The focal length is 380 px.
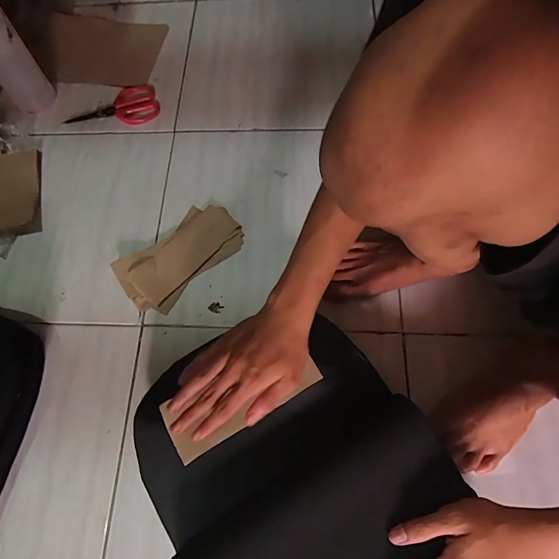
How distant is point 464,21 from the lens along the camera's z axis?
164 millimetres

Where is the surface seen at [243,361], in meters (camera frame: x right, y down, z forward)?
(-0.039, 0.089, 0.393)

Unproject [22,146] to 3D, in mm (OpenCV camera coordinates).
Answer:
(-512, -261, 750)

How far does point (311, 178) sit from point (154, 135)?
0.328m

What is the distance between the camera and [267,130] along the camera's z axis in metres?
0.754

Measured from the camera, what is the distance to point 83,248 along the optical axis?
63.8cm

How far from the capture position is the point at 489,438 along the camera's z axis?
1.566 ft

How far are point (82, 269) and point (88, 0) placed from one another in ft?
2.631

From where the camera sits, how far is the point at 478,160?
0.546 feet

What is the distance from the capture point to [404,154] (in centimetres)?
17.7

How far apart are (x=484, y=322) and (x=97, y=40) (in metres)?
1.120

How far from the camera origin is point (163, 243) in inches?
24.95

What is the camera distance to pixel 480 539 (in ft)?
1.097

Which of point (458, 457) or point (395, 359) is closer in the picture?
point (458, 457)

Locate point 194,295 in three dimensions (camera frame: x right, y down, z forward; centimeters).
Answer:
(-13.8, 2.7, 59.7)

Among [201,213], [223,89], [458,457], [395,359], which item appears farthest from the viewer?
[223,89]

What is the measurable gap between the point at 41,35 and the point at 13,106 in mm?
375

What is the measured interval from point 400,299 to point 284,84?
551 mm

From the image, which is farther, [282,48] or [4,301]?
[282,48]

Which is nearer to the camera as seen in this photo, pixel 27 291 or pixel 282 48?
pixel 27 291

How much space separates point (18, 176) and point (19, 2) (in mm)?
625

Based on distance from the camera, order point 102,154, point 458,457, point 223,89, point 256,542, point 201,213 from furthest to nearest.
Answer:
point 223,89 → point 102,154 → point 201,213 → point 458,457 → point 256,542

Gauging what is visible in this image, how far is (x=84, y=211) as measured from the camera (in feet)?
2.177
